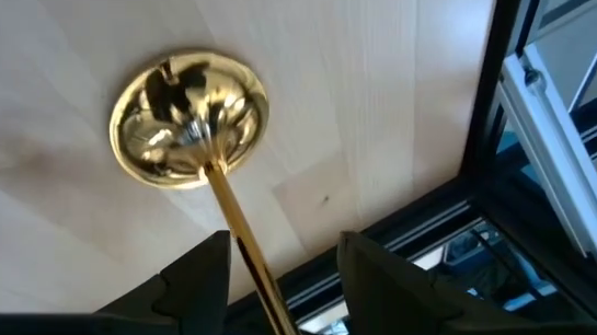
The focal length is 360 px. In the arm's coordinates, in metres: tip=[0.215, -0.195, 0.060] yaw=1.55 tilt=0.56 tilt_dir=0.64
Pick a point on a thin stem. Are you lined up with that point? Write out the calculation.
Thin stem: at (239, 230)
Where the gripper would land: (226, 140)
Error right in the image ≈ -0.008 m, after correcting for the viewing angle (in raw pixels, the point is right of the landing spot)
Error up in the image ≈ -0.013 m
Image right, in the arm's axes = (cos(yaw), sin(yaw)) = (cos(1.55), sin(1.55)) = (0.021, 1.000)
Image up, in the arm's axes = (-sin(yaw), cos(yaw)) = (-1.000, 0.021)
Move = error right × image right + error up × image up = -0.008 × (0.021, 1.000) + (-0.013) × (-1.000, 0.021) = (0.013, -0.008) m
Target = tip + move = (0.215, -0.195) + (0.013, -0.008) = (0.228, -0.203) m
Length of the move = √(0.013² + (-0.008)²) = 0.015 m
Lined up (within 0.02 m)? 0.015 < 0.02, so yes
